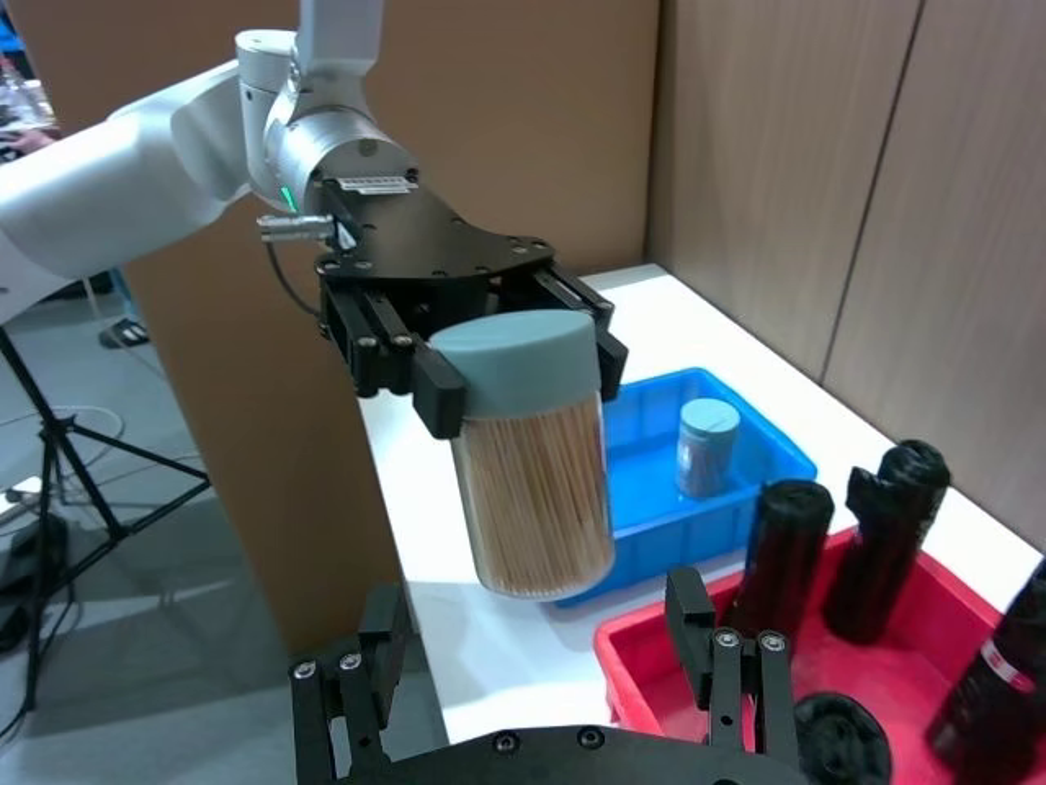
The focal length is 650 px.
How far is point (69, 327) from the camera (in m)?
2.319
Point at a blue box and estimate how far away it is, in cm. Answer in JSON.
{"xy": [666, 530], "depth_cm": 49.2}
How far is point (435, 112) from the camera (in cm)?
81.1
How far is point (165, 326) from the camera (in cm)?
78.8
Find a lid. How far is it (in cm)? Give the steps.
Position in the image: (528, 363)
Endpoints: (460, 372), (595, 354)
Apparent span = sqrt((595 - 460)^2 + (372 - 354)^2) = 136 px
Real span: about 3.9 cm
Distance = focal length * real span / apparent span = 650 * 3.9 / 136 = 18.6 cm
